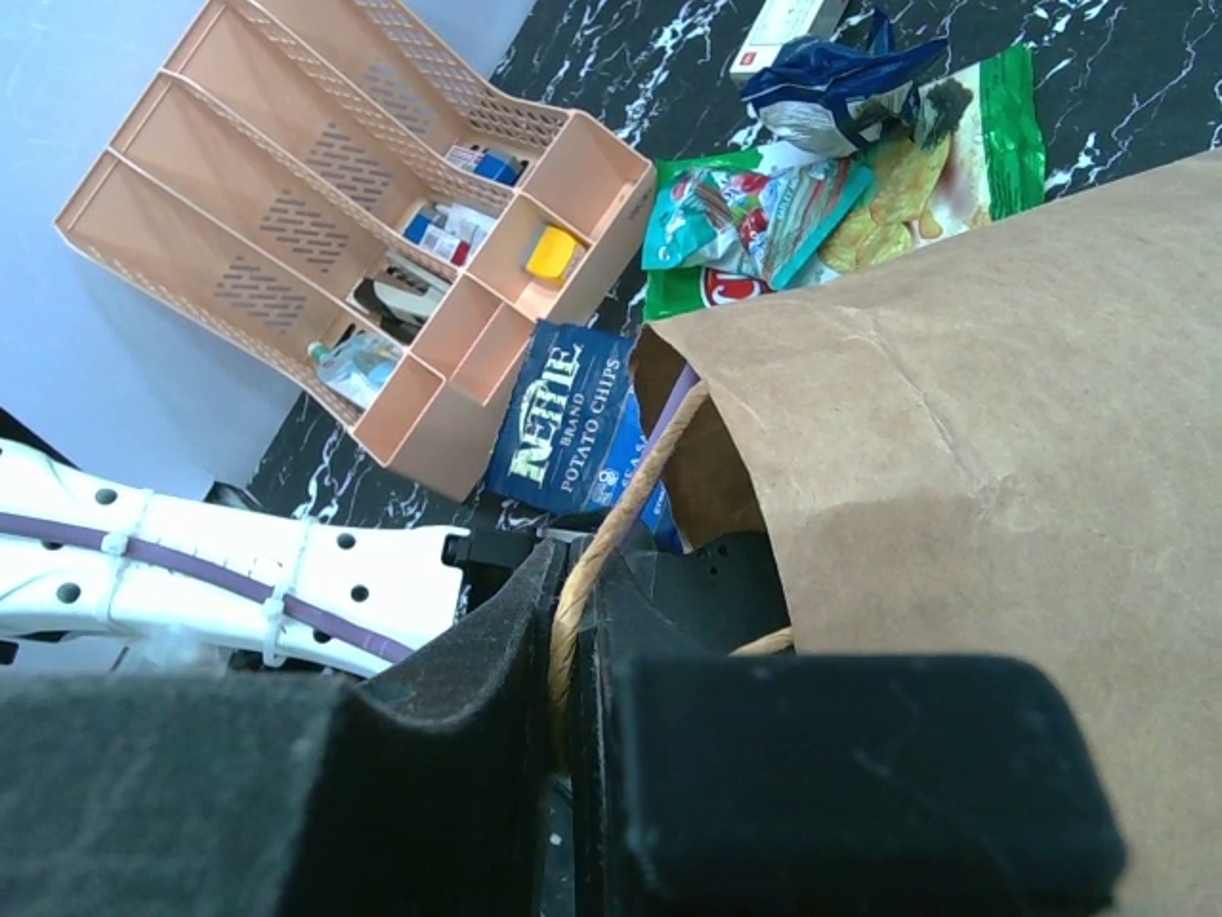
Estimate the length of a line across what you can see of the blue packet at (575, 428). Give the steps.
True size: about 14.2 cm
Endpoints: (549, 510), (606, 334)
Size in the image = sqrt((606 - 549)^2 + (510 - 334)^2) = 185 px
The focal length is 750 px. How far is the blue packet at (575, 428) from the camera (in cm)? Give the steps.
Depth = focal length * true size / size in the image = 750 * 14.2 / 185 = 57.6 cm
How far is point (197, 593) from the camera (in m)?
0.263
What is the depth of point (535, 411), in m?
0.589
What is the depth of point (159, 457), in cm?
79.9
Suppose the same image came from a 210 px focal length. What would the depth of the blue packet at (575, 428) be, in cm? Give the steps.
Depth = focal length * true size / size in the image = 210 * 14.2 / 185 = 16.1 cm
